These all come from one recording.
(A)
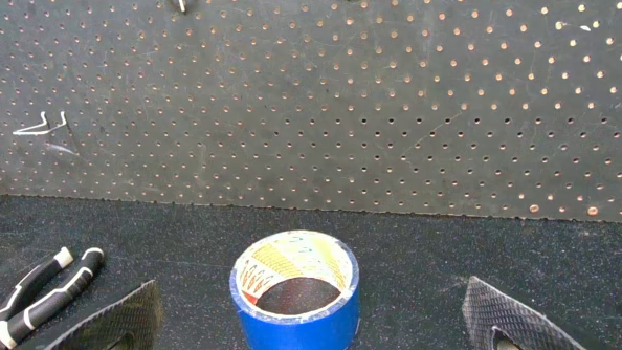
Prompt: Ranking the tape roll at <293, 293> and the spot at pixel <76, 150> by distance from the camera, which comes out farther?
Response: My answer is the spot at pixel <76, 150>.

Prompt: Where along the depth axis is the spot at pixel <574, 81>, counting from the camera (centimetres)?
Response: Somewhere near 28.3 centimetres.

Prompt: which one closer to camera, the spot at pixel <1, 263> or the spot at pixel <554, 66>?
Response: The spot at pixel <554, 66> is closer to the camera.

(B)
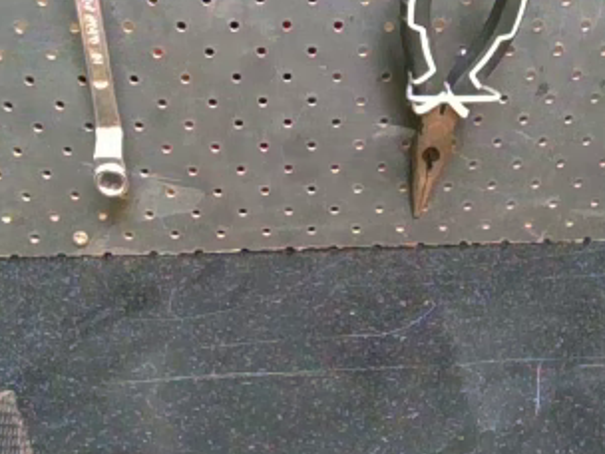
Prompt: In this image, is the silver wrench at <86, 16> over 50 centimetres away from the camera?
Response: no

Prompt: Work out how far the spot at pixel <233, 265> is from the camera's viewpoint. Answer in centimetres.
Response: About 36.5 centimetres from the camera.

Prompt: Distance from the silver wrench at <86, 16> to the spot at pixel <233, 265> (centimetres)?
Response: Roughly 15.0 centimetres.

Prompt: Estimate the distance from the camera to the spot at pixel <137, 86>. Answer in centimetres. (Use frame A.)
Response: Depth: 36.5 centimetres.

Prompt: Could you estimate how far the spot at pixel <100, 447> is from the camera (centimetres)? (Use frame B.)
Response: The depth is 26.9 centimetres.

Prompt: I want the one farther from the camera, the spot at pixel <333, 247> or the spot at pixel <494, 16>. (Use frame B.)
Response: I'd go with the spot at pixel <333, 247>.

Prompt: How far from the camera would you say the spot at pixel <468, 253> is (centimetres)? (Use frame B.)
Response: Its depth is about 37.5 centimetres.

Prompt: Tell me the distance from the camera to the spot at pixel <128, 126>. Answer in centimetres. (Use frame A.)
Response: Depth: 38.8 centimetres.

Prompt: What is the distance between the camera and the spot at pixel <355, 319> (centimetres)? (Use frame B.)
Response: 33.0 centimetres.

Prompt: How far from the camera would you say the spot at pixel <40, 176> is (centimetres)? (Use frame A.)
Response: 44.7 centimetres or so.

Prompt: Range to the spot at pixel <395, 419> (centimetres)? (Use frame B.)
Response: Close to 28.1 centimetres.

